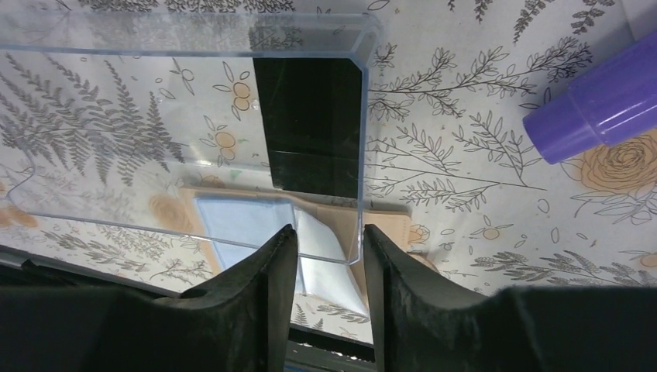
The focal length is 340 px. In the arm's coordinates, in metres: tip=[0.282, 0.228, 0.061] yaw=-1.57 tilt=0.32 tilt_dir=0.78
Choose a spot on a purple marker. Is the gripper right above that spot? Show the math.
Purple marker: pixel (603, 112)
Spot straight below the gripper: (352, 164)
Error right in the picture: about 0.098 m
Error up in the picture: about 0.052 m
Picture right, in the arm's axes = (cos(yaw), sin(yaw)) = (cos(-1.57), sin(-1.57)) = (0.001, -1.000)
Picture up, in the arm's axes = (-sin(yaw), cos(yaw)) = (1.000, 0.001)
Move = error right * picture right + error up * picture up = 0.098 * (0.001, -1.000) + 0.052 * (1.000, 0.001) = (0.052, -0.098) m
Target = tip + move = (0.282, 0.228) + (0.052, -0.098) = (0.334, 0.130) m
Length of the move = sqrt(0.052^2 + (-0.098)^2) = 0.111 m
Lined up (within 0.02 m)? 0.111 >= 0.02, so no
